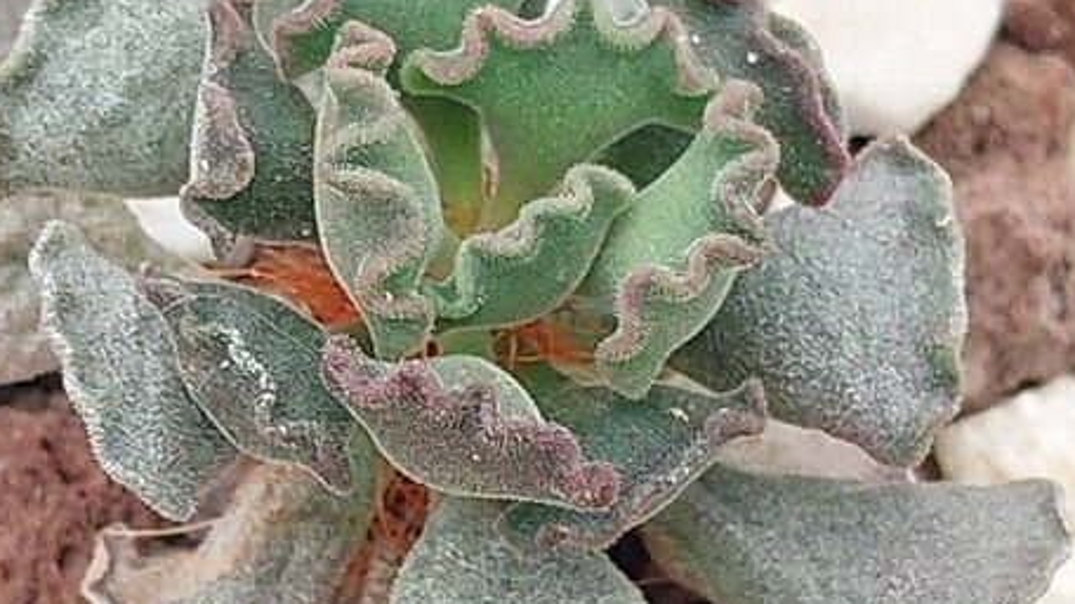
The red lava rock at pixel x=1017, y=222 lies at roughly 21 cm from the camera.
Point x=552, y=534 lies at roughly 18 cm from the camera.
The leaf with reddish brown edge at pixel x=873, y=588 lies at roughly 19 cm from the camera.
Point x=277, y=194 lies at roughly 19 cm from the camera.
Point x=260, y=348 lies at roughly 18 cm from the camera.
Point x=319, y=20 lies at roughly 18 cm from the camera.
